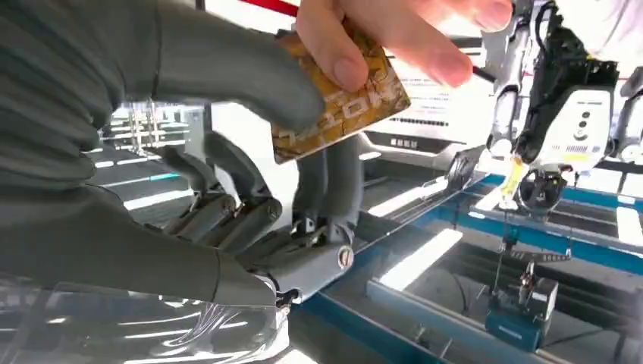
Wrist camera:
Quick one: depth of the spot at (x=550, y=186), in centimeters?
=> 167 centimeters.
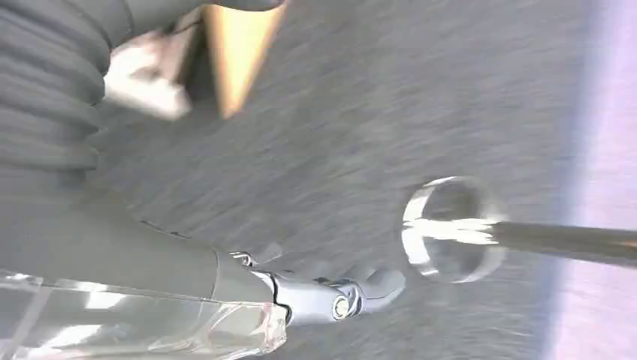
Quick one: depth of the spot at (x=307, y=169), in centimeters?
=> 38 centimeters.
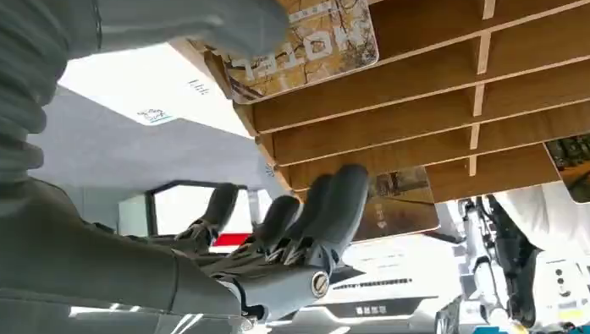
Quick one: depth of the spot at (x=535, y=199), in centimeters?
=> 79 centimeters.
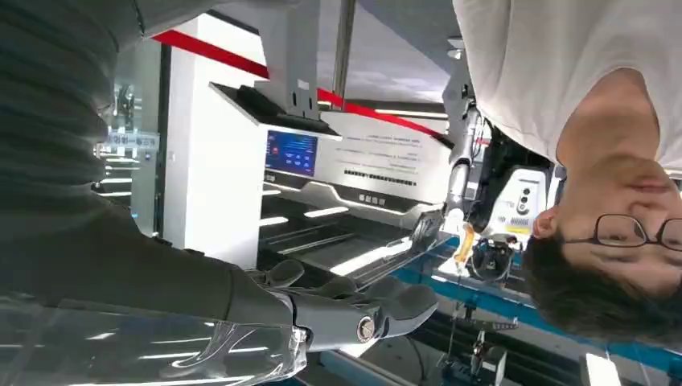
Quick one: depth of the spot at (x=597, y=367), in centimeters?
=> 270 centimeters.
